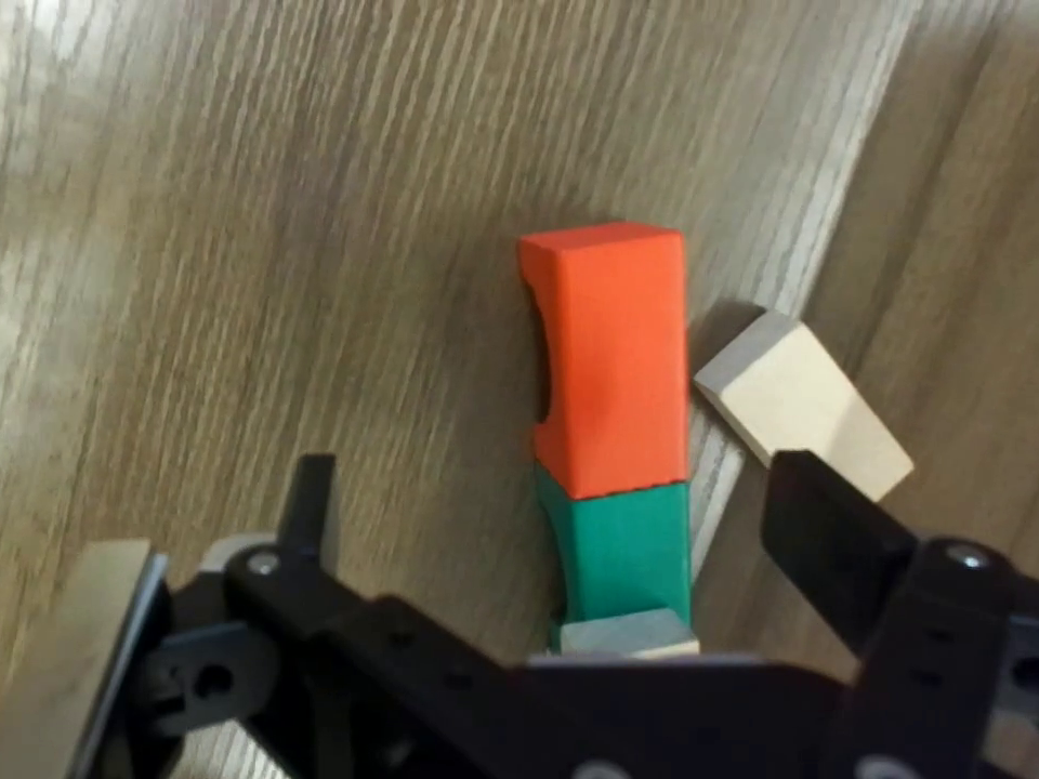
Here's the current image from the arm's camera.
The pale block at [804, 406] is roughly 3 centimetres across.
In this image, the depth of the orange block at [620, 356] is roughly 18 centimetres.
The green block at [632, 540] sits 19 centimetres from the camera.
The longest measurement of the pale block at [804, 406] is around 6 centimetres.
